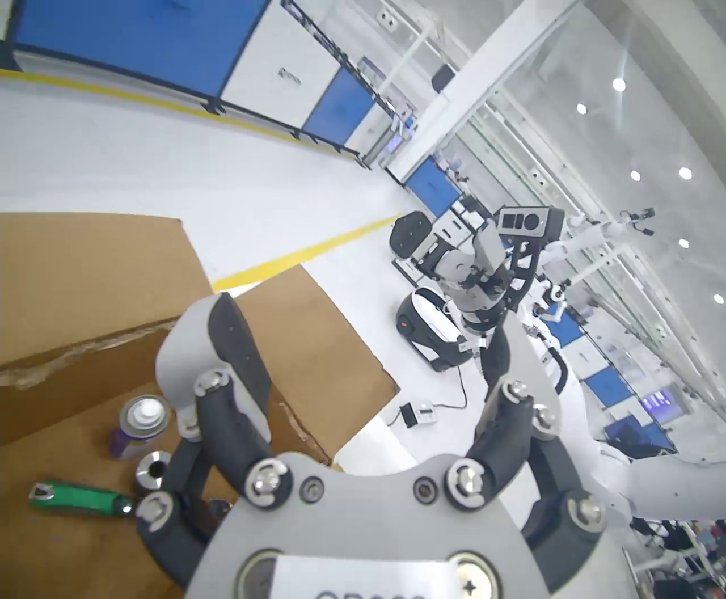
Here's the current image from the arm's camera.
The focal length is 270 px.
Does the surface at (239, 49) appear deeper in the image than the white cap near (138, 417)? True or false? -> True.
